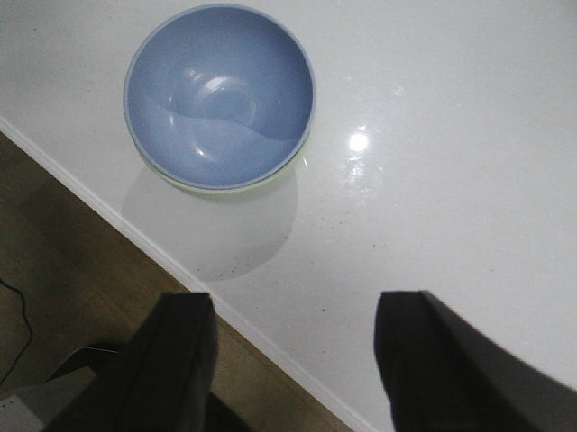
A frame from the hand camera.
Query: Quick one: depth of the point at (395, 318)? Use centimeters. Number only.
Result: 9.8
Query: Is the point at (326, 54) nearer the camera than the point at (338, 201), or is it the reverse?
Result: point at (338, 201)
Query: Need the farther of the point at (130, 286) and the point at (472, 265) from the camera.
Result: point at (130, 286)
